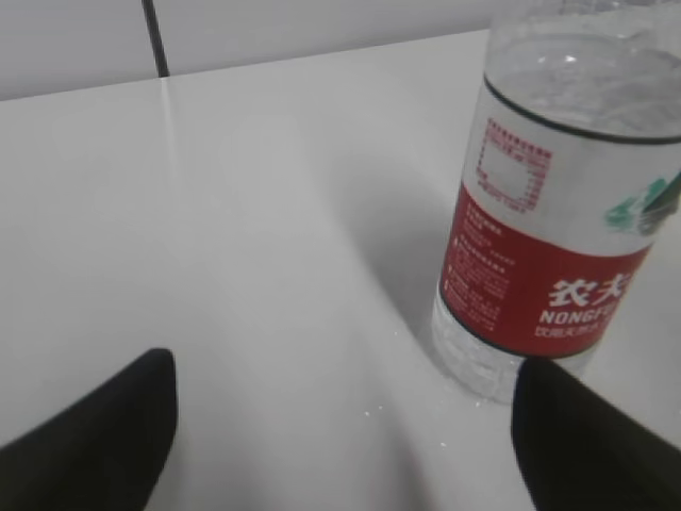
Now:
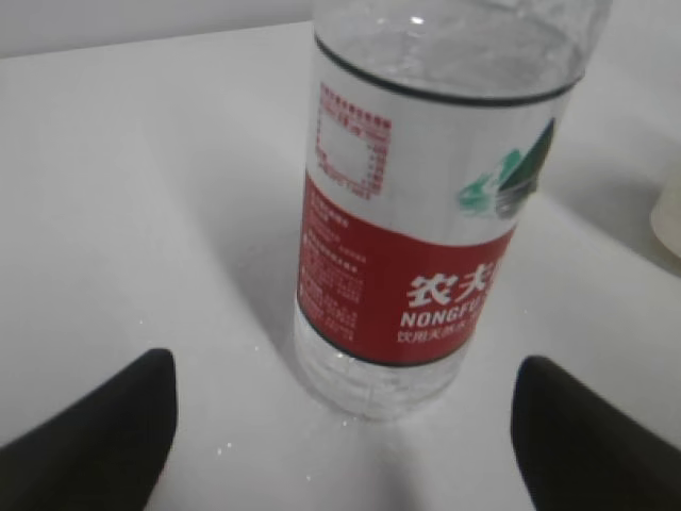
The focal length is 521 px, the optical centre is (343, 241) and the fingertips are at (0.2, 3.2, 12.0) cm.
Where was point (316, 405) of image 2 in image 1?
[450, 385]
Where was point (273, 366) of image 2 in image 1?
[411, 349]
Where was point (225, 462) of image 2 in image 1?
[371, 422]
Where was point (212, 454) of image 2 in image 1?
[361, 414]
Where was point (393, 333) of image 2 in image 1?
[531, 328]
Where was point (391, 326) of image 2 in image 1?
[530, 321]
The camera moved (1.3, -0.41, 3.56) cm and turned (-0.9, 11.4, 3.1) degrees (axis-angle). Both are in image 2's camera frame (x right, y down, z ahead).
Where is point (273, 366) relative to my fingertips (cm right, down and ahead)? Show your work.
In image 1: (411, 349)
Lens distortion: small
Corrected for the turn = (411, 349) rotated by (0.9, -11.4, -3.1) degrees = (312, 339)
Parallax in x = 312 − 273 = 39 px
Pixels from centre = 312 − 343 = -31 px
Depth = (focal length × move right − pixels from centre × move ahead) / parallax = (521 × 1.3 − (-31) × 3.56) / 39 = (677.3 − (-110.36)) / 39 = 787.66 / 39 = 20.2 cm
Right of the camera = (x − centre x) × depth / focal length = (273 − 343) × 20.2 / 521 = -2.7 cm
Down from the camera = (y − centre y) × depth / focal length = (366 − 241) × 20.2 / 521 = 4.8 cm
Offset = (right, down, depth) − fingertips = (-2.7, 4.8, 20.2) − (0.2, 3.2, 12.0) = (-2.9, 1.6, 8.2) cm
If I closed now, would that point be between the fingertips? no
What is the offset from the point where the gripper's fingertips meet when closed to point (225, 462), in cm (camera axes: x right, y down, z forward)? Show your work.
In image 1: (371, 422)
Lens distortion: small
Corrected for the turn = (371, 422) rotated by (0.9, -11.4, -3.1) degrees = (277, 415)
Parallax in x = 277 − 225 = 52 px
Pixels from centre = 277 − 343 = -66 px
Depth = (focal length × move right − pixels from centre × move ahead) / parallax = (521 × 1.3 − (-66) × 3.56) / 52 = (677.3 − (-234.96)) / 52 = 912.26 / 52 = 17.5 cm
Right of the camera = (x − centre x) × depth / focal length = (225 − 343) × 17.5 / 521 = -4.0 cm
Down from the camera = (y − centre y) × depth / focal length = (462 − 241) × 17.5 / 521 = 7.4 cm
Offset = (right, down, depth) − fingertips = (-4.0, 7.4, 17.5) − (0.2, 3.2, 12.0) = (-4.2, 4.2, 5.5) cm
If I closed now, would that point be between the fingertips? no
